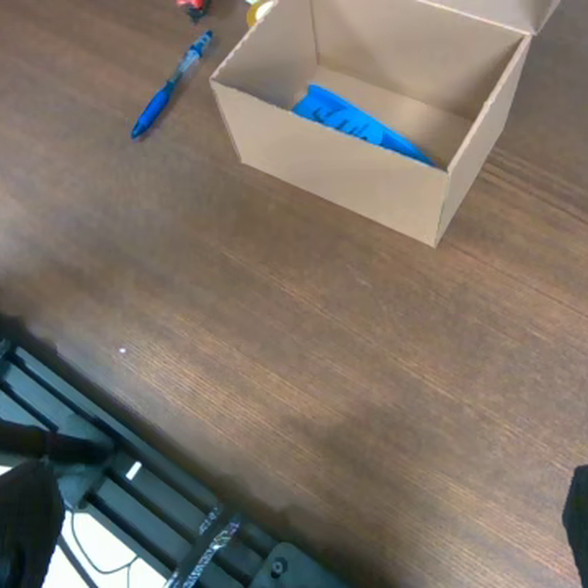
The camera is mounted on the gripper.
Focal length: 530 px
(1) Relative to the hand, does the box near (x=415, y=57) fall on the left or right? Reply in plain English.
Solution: Horizontally, the box is offset from the gripper to the right.
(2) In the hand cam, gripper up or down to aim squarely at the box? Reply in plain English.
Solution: To be aimed dead at the box, I should move in my camera view up.
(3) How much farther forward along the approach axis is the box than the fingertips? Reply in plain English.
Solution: Along the tool axis, the box sits beyond the tool tip by 420 millimeters.
